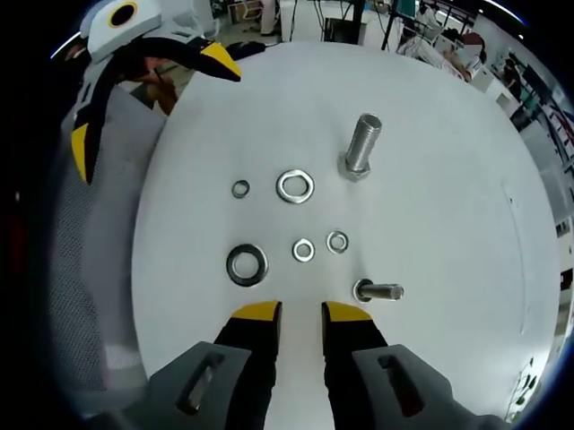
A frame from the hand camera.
Scanning this photo from bottom to top, which do you reach first, the large bolt @ (353, 166) or the small washer @ (301, 242)?
Answer: the small washer
Cutting away the image from the bottom up, is the large bolt @ (353, 166) gone before the small washer @ (301, 242)?
Answer: no
